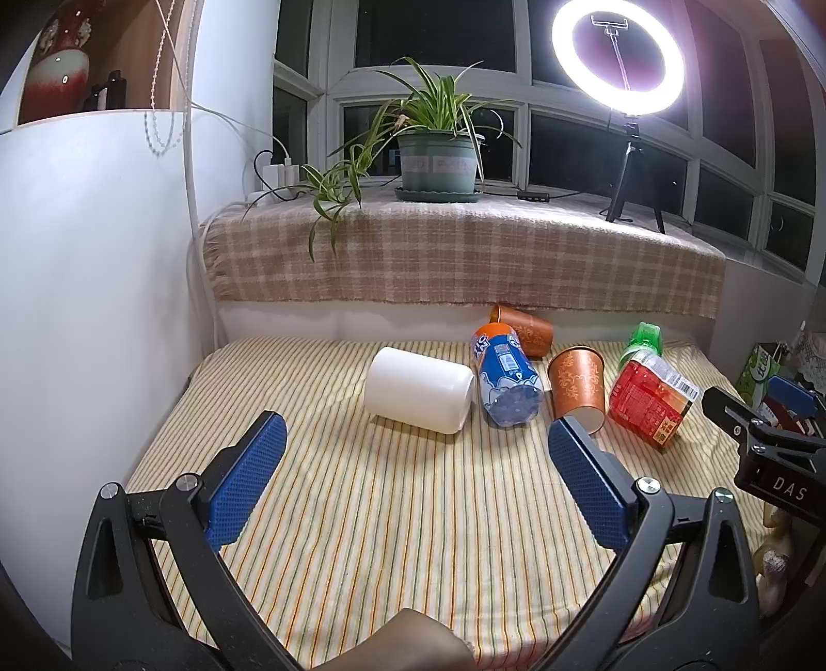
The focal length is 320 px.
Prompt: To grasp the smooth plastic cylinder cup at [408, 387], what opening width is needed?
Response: 0.068 meters

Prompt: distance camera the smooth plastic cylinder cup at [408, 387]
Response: 0.292 meters

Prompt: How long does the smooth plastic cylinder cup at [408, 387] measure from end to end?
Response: 0.101 meters

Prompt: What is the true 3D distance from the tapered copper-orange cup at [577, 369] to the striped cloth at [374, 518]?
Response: 0.253 meters

